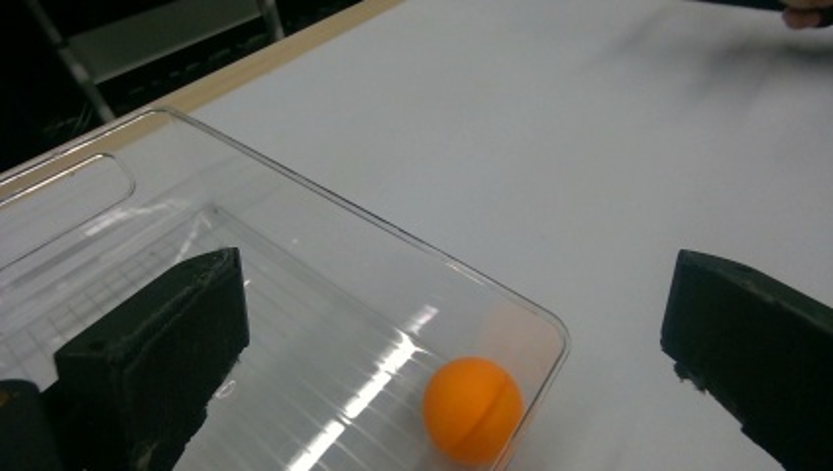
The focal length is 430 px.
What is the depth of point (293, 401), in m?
0.205
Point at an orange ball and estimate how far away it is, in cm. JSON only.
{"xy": [472, 401], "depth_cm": 15.8}
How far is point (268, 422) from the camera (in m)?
0.199
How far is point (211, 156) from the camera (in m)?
0.252
